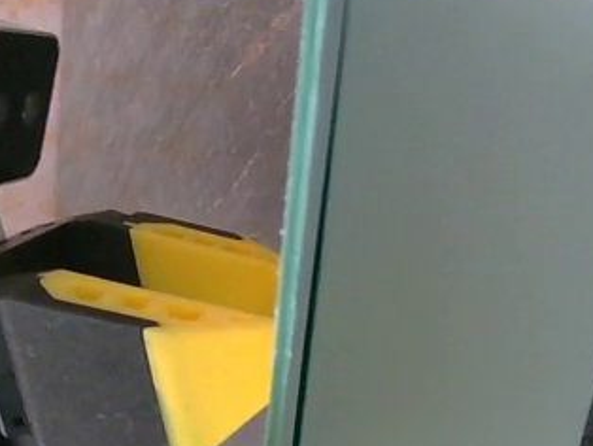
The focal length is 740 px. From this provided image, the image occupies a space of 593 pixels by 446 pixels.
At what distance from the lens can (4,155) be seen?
199mm

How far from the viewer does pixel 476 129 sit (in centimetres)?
9.5

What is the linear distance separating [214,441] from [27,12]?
67.8 cm

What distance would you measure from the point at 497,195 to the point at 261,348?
0.280 feet

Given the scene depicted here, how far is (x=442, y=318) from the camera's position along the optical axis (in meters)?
0.104

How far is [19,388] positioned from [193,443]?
1.69 inches

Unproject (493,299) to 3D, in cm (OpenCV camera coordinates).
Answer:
(2.8, 1.1, 10.5)

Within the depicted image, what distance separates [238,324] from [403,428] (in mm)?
69

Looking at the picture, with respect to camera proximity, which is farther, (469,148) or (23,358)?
(23,358)

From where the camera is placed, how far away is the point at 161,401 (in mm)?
160

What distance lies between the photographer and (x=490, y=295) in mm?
104

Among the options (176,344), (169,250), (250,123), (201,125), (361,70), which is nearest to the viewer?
(361,70)

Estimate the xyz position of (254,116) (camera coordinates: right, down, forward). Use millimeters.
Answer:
(-19, -47, 334)

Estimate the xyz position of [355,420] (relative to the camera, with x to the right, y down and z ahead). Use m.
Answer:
(0.009, 0.029, 0.106)

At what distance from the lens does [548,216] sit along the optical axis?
0.336ft

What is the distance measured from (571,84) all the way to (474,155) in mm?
15

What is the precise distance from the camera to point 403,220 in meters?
0.097

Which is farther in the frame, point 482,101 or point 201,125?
point 201,125

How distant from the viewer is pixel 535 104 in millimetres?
96

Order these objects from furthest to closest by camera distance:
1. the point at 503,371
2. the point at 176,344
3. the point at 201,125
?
the point at 201,125 > the point at 176,344 > the point at 503,371

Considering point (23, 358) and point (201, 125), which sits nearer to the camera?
point (23, 358)

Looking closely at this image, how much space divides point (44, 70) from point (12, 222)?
547 millimetres

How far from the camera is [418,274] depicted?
101 mm
